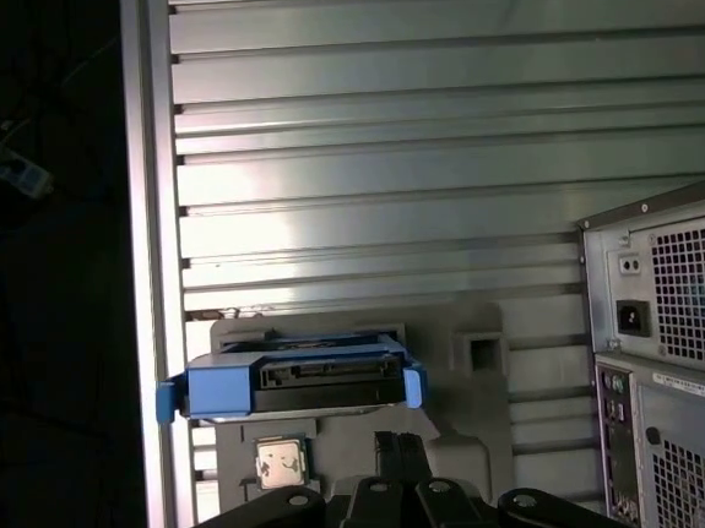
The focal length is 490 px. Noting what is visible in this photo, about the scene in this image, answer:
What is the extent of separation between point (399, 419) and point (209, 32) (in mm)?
329

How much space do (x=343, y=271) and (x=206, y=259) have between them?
0.105 m

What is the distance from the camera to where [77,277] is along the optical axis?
3.882 ft

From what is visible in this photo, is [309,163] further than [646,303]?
Yes

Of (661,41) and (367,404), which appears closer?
(367,404)

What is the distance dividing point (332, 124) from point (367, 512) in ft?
1.051

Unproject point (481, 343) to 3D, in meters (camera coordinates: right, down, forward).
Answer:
(0.092, 0.057, 0.345)

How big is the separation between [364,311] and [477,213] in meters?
0.115

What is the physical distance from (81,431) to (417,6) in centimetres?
121.5

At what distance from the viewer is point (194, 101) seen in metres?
0.375

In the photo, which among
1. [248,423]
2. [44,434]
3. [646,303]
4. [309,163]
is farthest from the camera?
[44,434]

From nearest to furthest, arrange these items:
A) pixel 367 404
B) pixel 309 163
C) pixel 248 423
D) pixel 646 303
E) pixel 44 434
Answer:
pixel 367 404 → pixel 646 303 → pixel 248 423 → pixel 309 163 → pixel 44 434

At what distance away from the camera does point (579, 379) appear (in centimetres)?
36.5

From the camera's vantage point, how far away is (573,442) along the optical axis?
0.363 metres

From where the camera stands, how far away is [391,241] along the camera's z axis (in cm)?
37.1

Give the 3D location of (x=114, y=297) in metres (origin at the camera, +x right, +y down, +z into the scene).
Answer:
(-0.579, 0.081, 1.184)

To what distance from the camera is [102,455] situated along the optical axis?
3.813 ft

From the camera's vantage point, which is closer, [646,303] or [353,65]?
[646,303]

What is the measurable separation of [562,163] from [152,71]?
32.6 cm

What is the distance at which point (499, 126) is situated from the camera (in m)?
0.377

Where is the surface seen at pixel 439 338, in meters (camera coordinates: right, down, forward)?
(0.065, 0.056, 0.362)

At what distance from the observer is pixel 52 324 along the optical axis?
117.4 centimetres

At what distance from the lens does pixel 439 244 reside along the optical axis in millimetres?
371
